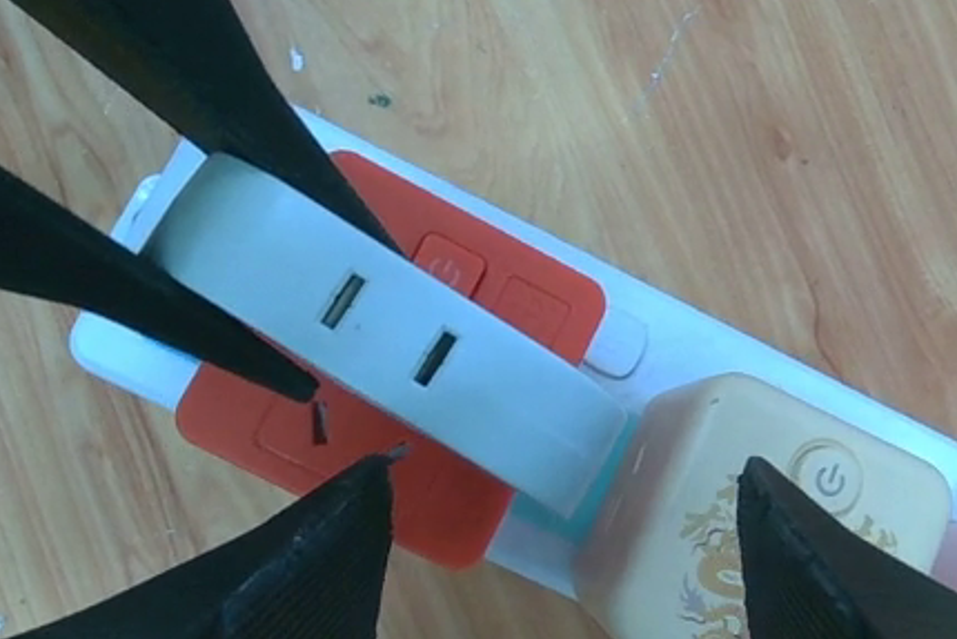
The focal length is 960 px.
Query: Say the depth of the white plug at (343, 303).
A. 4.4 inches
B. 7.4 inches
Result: A
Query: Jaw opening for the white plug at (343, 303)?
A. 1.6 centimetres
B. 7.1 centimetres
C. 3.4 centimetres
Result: A
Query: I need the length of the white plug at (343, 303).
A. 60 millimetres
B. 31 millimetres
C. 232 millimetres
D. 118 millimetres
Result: A
